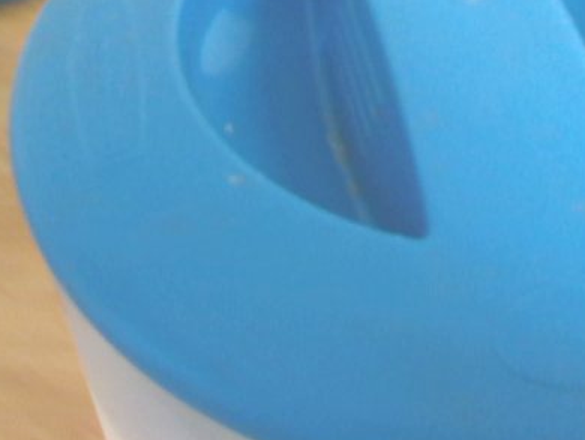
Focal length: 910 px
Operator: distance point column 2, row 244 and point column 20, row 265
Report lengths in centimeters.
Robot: 1.5 centimeters
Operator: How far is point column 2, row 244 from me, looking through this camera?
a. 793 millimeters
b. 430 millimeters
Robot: b
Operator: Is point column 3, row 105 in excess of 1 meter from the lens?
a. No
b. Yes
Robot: a
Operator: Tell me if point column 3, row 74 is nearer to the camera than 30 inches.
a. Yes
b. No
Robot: a
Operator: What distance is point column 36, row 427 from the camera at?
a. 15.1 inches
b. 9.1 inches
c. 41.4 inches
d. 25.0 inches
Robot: a
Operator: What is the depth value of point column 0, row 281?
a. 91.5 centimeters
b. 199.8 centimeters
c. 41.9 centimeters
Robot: c
